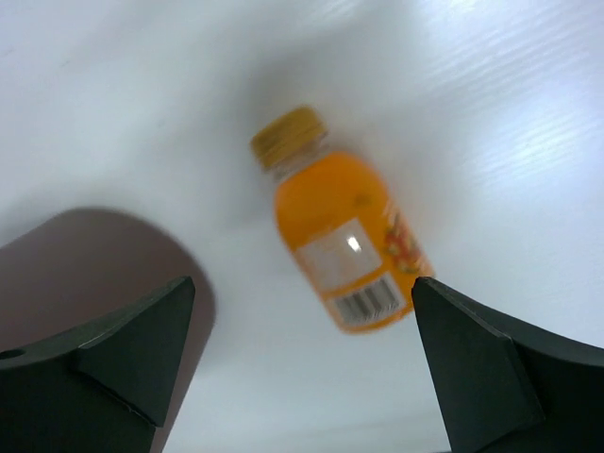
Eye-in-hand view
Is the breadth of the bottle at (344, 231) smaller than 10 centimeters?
Yes

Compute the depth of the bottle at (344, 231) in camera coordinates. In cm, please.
17.4 centimeters

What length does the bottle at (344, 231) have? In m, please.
0.117 meters

